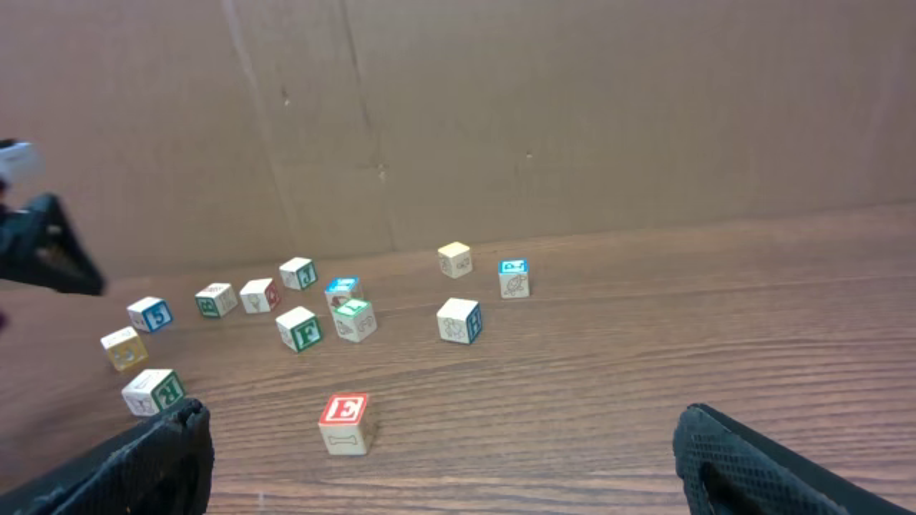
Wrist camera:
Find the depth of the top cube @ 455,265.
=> 55 centimeters
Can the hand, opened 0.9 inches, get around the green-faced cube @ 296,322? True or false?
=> false
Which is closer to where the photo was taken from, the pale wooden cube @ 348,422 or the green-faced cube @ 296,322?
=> the pale wooden cube
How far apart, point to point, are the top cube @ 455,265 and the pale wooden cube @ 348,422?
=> 26 centimeters
